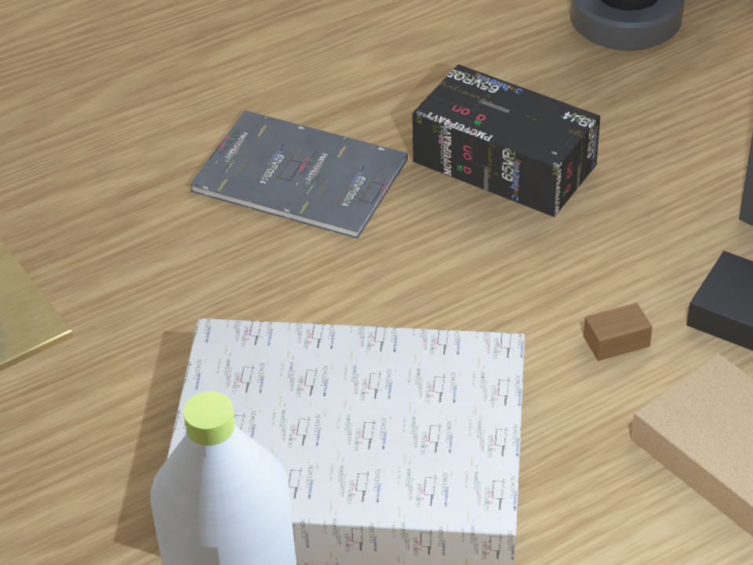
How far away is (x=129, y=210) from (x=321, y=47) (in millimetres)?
298

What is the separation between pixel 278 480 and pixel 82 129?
2.365ft

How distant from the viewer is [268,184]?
1681 mm

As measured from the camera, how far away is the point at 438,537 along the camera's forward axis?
4.404ft

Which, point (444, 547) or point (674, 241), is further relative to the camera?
point (674, 241)

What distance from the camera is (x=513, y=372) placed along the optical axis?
4.742 ft

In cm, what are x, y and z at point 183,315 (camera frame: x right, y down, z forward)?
(-17.0, 2.9, 157.6)

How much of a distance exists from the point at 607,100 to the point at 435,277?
0.980 ft

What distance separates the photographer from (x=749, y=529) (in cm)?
138.9

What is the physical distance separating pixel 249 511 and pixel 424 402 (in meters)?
0.34

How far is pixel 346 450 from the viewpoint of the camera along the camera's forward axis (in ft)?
4.57

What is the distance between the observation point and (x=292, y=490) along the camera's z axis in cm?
136.6

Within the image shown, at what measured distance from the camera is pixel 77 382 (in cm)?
152.3

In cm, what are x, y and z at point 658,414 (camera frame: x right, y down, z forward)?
(22.6, 10.6, 143.7)

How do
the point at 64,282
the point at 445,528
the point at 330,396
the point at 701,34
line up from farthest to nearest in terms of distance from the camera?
the point at 701,34 > the point at 64,282 > the point at 330,396 > the point at 445,528

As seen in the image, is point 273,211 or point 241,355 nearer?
point 241,355

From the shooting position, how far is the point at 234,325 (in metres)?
1.49
